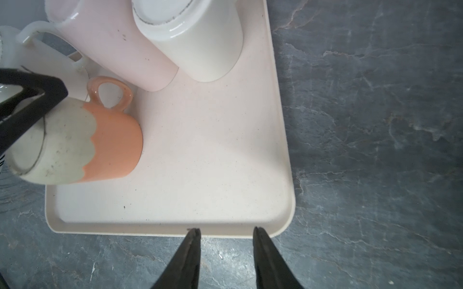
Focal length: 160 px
With the pale pink tray @ <200, 175> as the goal, is the required motion of the orange mug @ <75, 140> to the left or to the right in the image?
=> right
As seen in this image, should the gripper go down or up to get clear of the orange mug @ <75, 140>?
=> down
